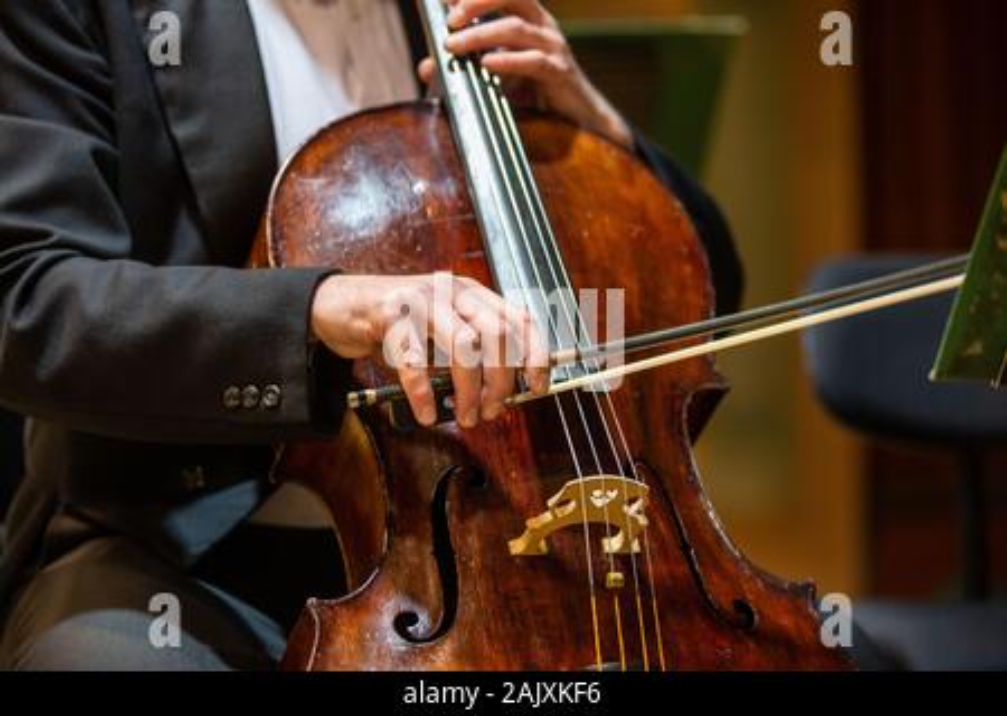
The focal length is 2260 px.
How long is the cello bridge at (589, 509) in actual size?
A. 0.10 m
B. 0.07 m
A

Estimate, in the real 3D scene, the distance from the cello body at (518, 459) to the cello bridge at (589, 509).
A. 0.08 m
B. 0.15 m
A

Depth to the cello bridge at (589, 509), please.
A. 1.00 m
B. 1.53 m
B

